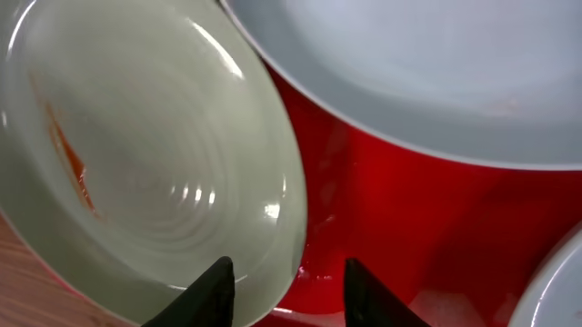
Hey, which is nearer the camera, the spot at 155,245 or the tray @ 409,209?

tray @ 409,209

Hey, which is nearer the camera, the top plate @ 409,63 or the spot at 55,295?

top plate @ 409,63

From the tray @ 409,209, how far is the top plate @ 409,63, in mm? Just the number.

53

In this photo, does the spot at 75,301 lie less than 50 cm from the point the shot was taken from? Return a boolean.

True

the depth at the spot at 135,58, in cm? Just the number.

12.3

